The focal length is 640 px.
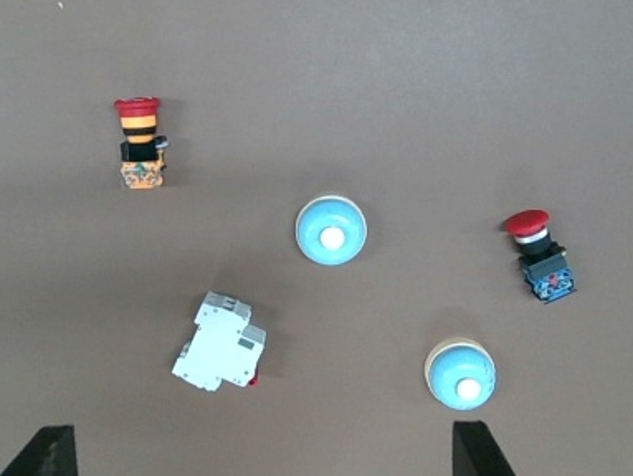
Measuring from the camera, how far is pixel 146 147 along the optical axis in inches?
21.24

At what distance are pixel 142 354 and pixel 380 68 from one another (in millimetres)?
345

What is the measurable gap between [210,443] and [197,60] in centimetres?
36.5

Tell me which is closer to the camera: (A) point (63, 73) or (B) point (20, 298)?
(A) point (63, 73)

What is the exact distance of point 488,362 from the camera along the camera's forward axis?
0.59 m

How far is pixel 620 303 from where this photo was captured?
0.60m

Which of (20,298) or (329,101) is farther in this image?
(20,298)

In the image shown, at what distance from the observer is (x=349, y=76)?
55.3 centimetres

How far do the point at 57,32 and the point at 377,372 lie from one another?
42.5 cm

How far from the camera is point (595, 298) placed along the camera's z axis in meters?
0.60

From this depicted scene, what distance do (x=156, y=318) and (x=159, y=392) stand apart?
7.5 cm

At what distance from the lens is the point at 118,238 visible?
23.02 inches

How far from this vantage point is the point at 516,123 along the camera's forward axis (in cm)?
56.3

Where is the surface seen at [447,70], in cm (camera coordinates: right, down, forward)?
(11.4, -14.7, 55.2)

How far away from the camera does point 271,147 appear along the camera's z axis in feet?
1.86

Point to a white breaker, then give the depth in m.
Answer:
(222, 342), 0.571 m

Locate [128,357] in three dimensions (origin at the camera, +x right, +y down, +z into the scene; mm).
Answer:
(-179, 113, 611)

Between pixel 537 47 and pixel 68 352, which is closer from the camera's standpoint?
pixel 537 47

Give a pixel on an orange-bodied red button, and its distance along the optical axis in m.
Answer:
(139, 142), 0.538 m

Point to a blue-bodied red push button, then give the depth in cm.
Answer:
[542,255], 56.6 cm
